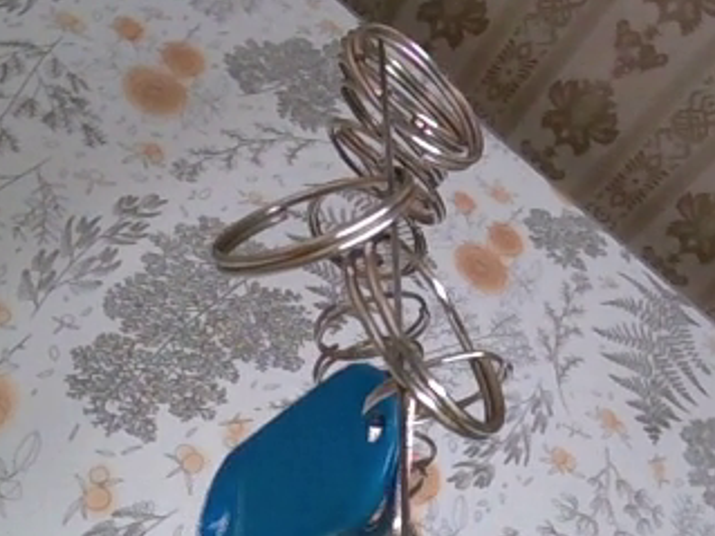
Find the depth of the point at (x=220, y=211).
(A) 25.8cm (B) 51.8cm (C) 208.5cm (D) 103.9cm
B

Find the depth of the point at (x=16, y=342).
(A) 71.8cm (B) 41.4cm
B

Find the depth of the point at (x=99, y=333).
(A) 43.6cm (B) 89.5cm
A

